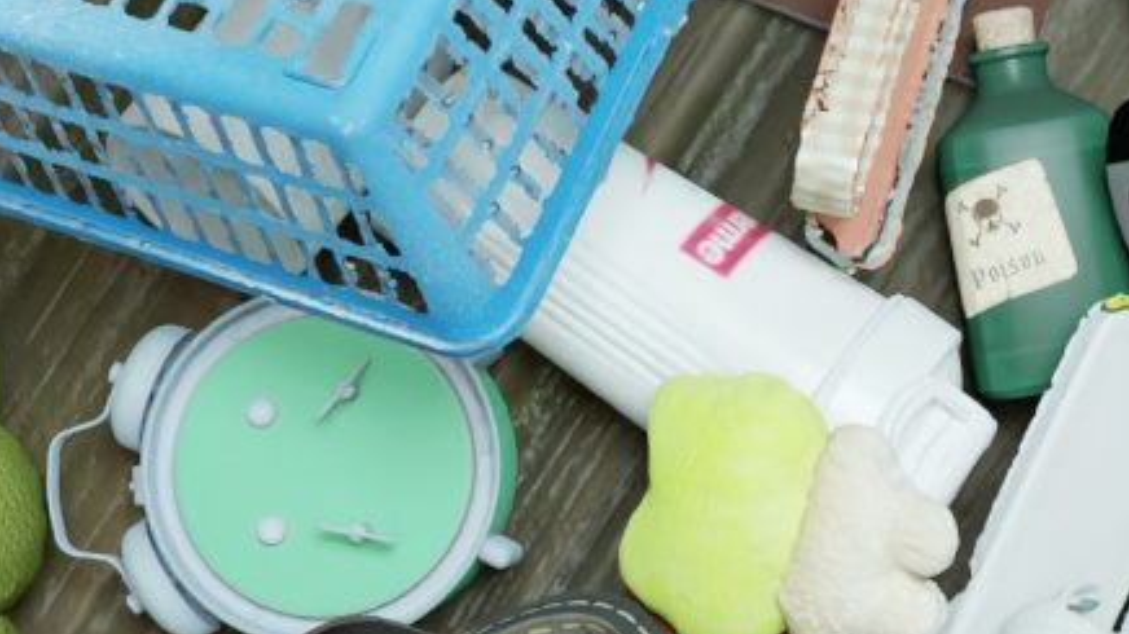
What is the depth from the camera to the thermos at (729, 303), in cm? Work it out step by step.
Opposite edges: (566, 247), (973, 468)
Physical size across the view: about 15.8 cm
Size in the image = sqrt((973 - 566)^2 + (468 - 247)^2) = 463 px
Focal length: about 2380 px
Depth = focal length * physical size / size in the image = 2380 * 15.8 / 463 = 81.2 cm
